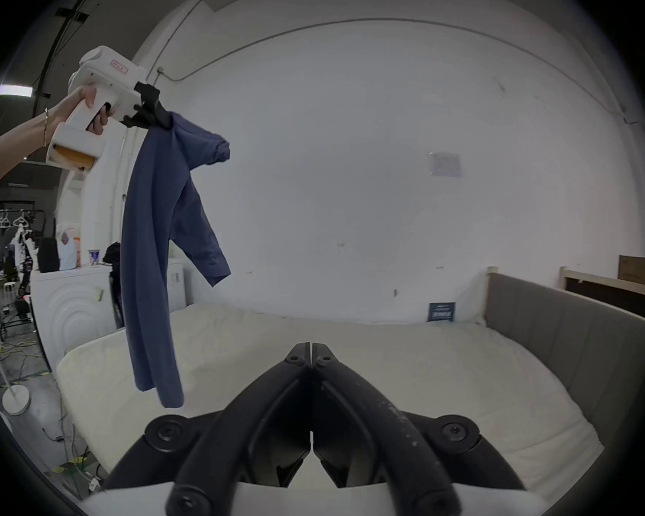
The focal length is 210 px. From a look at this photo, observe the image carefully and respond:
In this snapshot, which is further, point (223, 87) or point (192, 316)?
point (223, 87)

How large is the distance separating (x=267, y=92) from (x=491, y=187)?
5.816ft

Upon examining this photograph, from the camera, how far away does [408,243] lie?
1.136 metres

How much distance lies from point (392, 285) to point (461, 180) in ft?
2.606

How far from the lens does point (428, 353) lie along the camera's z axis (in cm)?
73.3

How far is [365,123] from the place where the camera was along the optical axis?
3.713 ft

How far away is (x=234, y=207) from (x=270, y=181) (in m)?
0.330

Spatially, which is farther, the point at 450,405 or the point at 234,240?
the point at 234,240

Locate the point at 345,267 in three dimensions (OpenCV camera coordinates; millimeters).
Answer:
(139, 56, 1219)

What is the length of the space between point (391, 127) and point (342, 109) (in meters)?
0.354

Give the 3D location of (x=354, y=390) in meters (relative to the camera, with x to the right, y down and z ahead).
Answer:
(0.012, 0.049, 0.066)

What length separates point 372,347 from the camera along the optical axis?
33.46 inches

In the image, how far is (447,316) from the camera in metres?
1.096

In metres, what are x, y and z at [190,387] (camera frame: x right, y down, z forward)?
(-0.414, 0.414, 0.482)

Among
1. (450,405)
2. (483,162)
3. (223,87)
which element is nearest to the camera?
(450,405)

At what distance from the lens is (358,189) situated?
46.38 inches

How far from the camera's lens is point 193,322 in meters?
0.996

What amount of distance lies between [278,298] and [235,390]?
81.5 centimetres

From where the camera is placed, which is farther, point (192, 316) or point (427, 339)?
point (192, 316)

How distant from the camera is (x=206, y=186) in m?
1.421

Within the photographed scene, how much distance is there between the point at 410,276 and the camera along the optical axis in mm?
1144

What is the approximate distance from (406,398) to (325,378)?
60.6cm

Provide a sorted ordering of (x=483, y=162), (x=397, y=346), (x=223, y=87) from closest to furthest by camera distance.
(x=397, y=346)
(x=483, y=162)
(x=223, y=87)
